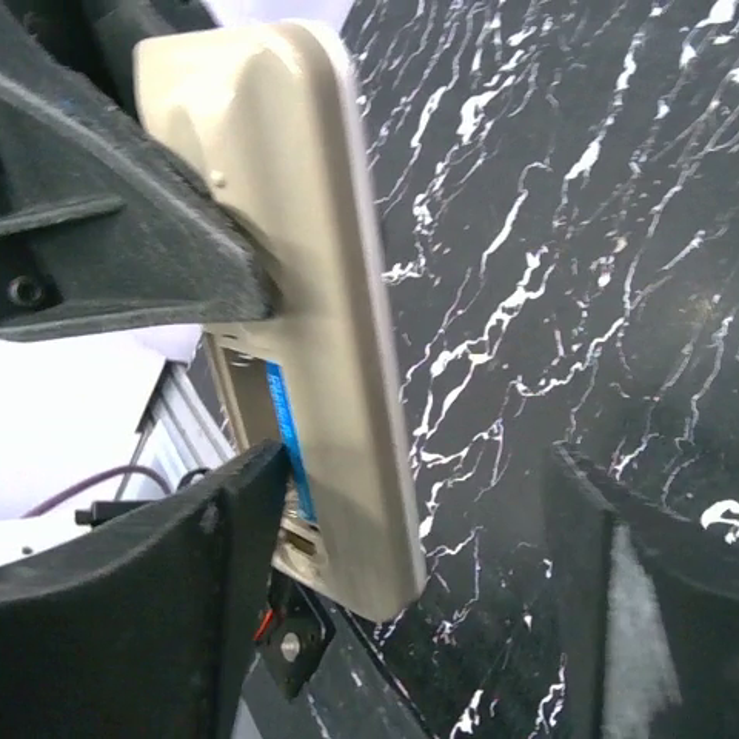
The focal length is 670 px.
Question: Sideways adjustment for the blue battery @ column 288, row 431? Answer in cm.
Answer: Looks like 2.5 cm to the left.

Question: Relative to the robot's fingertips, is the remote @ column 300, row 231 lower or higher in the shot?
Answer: In the shot, the remote @ column 300, row 231 appears higher than the robot's fingertips.

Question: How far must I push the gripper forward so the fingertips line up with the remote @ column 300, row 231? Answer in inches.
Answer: 0.4 in along the approach axis.

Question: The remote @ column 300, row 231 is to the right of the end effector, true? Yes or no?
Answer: No

